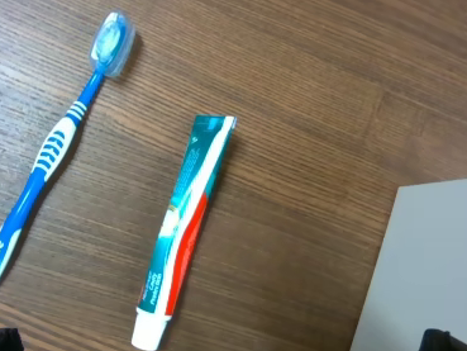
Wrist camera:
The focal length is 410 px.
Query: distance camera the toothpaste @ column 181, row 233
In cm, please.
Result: 23.6 cm
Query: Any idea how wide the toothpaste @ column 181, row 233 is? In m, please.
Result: 0.022 m
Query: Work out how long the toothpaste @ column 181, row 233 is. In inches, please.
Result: 5.6 in
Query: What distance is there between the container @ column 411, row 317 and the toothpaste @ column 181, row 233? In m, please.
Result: 0.136 m
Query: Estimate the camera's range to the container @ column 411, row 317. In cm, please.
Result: 22.4 cm
